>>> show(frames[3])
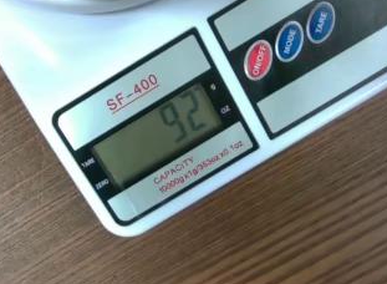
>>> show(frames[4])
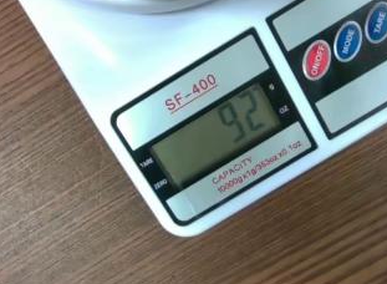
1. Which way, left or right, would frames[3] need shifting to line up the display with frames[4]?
Right
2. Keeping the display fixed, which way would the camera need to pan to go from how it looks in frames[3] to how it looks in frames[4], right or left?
Left
